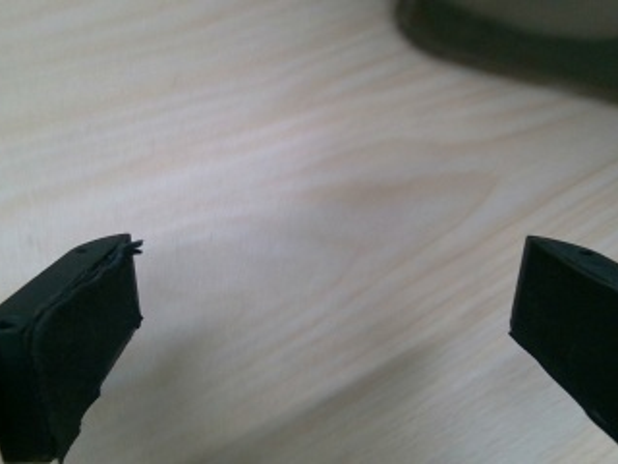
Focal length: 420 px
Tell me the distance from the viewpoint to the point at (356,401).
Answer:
11.2 centimetres
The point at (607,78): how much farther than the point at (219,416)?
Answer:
6.4 centimetres
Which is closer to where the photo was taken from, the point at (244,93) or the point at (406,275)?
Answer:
the point at (406,275)
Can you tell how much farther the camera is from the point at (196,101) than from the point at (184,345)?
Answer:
3.5 centimetres
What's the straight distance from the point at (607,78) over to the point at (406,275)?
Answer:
12.2 centimetres
